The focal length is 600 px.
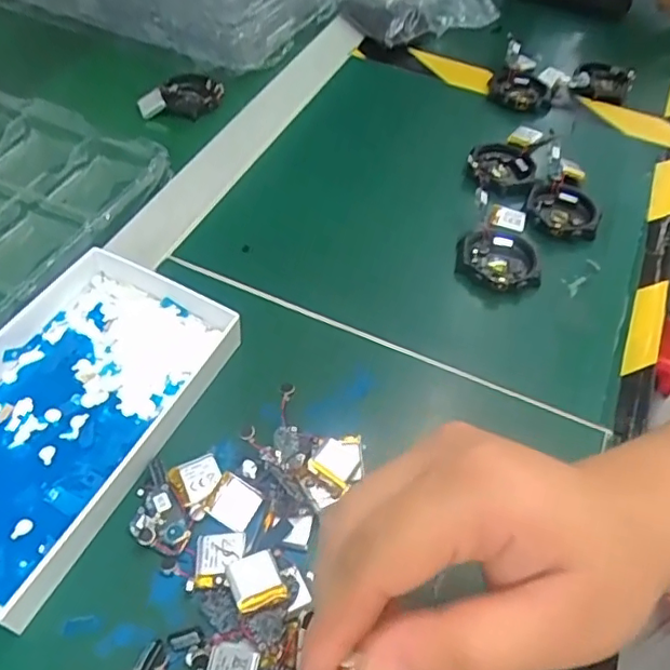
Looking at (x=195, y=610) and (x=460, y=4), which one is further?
(x=460, y=4)

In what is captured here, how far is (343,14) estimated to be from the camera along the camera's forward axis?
0.58 m

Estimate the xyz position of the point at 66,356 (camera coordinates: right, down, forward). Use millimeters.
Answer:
(-144, 11, 324)

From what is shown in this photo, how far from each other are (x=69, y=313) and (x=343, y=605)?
252 millimetres

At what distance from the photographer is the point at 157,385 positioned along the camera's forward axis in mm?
317

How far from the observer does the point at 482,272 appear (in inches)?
15.15

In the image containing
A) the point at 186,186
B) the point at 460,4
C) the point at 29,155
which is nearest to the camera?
the point at 29,155

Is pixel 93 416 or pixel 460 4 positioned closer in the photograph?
pixel 93 416

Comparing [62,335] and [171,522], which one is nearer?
[171,522]

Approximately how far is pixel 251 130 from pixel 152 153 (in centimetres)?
33.8

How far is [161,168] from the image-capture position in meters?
0.43

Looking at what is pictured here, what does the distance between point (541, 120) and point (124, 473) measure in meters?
0.45

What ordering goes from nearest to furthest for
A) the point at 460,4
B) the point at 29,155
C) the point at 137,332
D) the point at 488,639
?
the point at 488,639, the point at 137,332, the point at 29,155, the point at 460,4

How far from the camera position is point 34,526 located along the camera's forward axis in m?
0.27

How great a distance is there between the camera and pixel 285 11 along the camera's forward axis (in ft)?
1.77

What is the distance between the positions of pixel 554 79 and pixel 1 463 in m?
0.52

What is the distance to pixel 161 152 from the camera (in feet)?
1.39

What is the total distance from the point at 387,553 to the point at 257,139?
2.186 feet

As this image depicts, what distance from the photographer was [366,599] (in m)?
0.16

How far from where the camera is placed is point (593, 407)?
1.504 feet

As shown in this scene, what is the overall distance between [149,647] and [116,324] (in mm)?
167

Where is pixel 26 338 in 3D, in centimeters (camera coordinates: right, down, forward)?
(-16.5, 0.2, 32.1)

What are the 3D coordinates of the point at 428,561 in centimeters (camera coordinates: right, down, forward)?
(2.4, 5.9, 15.7)
